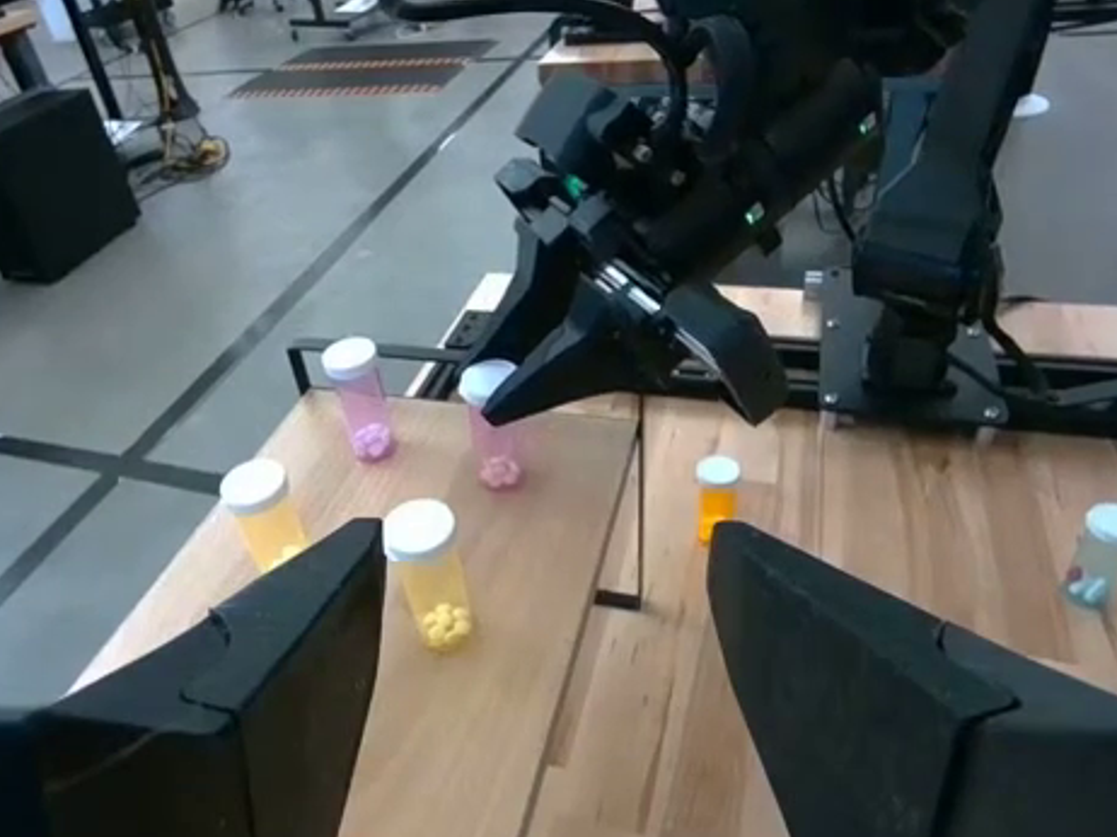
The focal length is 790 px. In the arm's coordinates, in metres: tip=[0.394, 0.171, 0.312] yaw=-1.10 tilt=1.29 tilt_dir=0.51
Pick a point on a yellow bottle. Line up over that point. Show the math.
Yellow bottle: pixel (419, 523)
Going straight down, the gripper lands: below the image
Gap right in the image ≈ -0.053 m
Gap up in the image ≈ 0.128 m
Image right, in the arm's axes = (cos(yaw), sin(yaw)) = (cos(-1.10), sin(-1.10)) = (0.454, -0.891)
Image up, in the arm's axes = (-sin(yaw), cos(yaw)) = (0.891, 0.454)
Move = gap right × image right + gap up × image up = -0.053 × (0.454, -0.891) + 0.128 × (0.891, 0.454) = (0.090, 0.105) m
Goal = tip + move = (0.394, 0.171) + (0.090, 0.105) = (0.484, 0.276) m
Distance to move = √(0.090² + 0.105²) = 0.138 m
Lined up to begin with (within 0.02 m)? 0.138 ≥ 0.02, so no
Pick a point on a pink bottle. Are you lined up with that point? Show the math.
Pink bottle: pixel (349, 359)
Going straight down, the gripper lands: below the image
Gap right in the image ≈ -0.095 m
Gap up in the image ≈ 0.244 m
Image right, in the arm's axes = (cos(yaw), sin(yaw)) = (cos(-1.10), sin(-1.10)) = (0.454, -0.891)
Image up, in the arm's axes = (-sin(yaw), cos(yaw)) = (0.891, 0.454)
Move = gap right × image right + gap up × image up = -0.095 × (0.454, -0.891) + 0.244 × (0.891, 0.454) = (0.174, 0.195) m
Goal = tip + move = (0.394, 0.171) + (0.174, 0.195) = (0.568, 0.366) m
Distance to move = √(0.174² + 0.195²) = 0.261 m
Lined up (within 0.02 m)? 0.261 ≥ 0.02, so no
